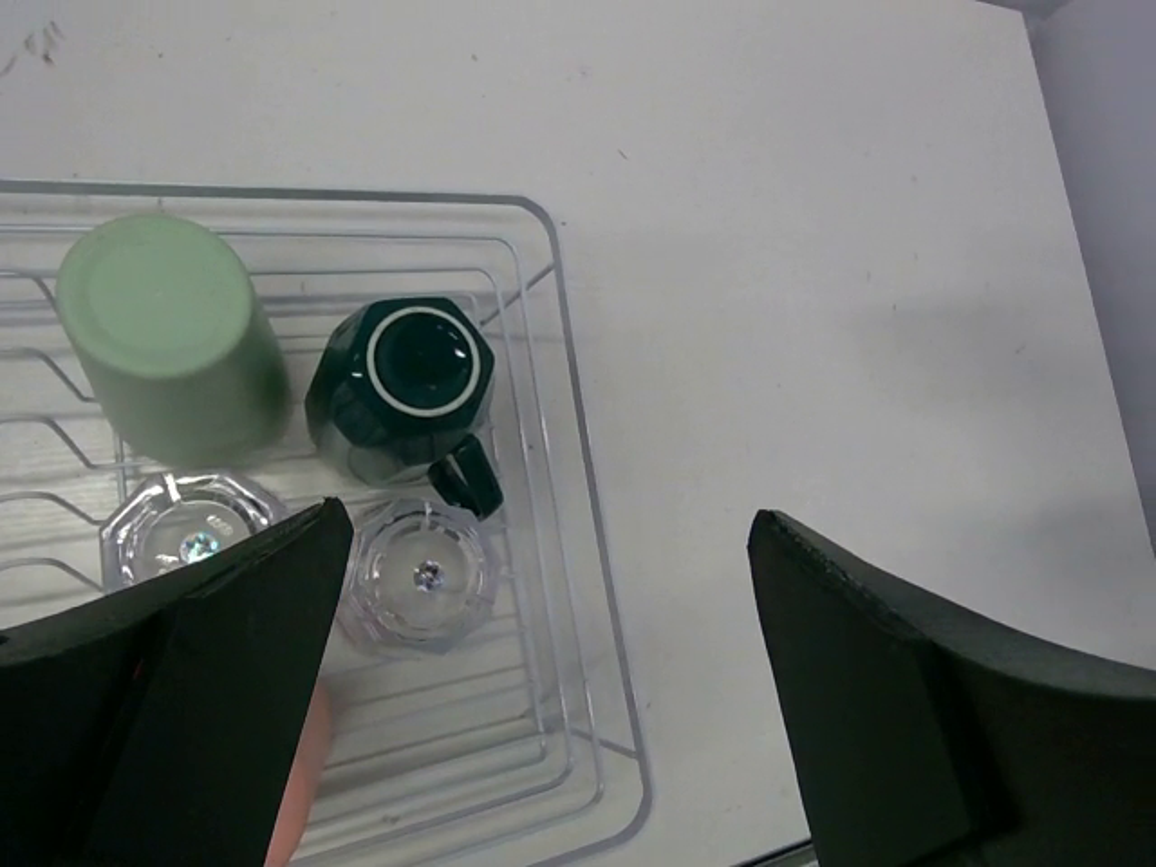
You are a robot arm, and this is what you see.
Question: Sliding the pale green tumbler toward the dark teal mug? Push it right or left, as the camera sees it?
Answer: right

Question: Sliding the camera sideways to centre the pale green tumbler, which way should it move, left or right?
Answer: left

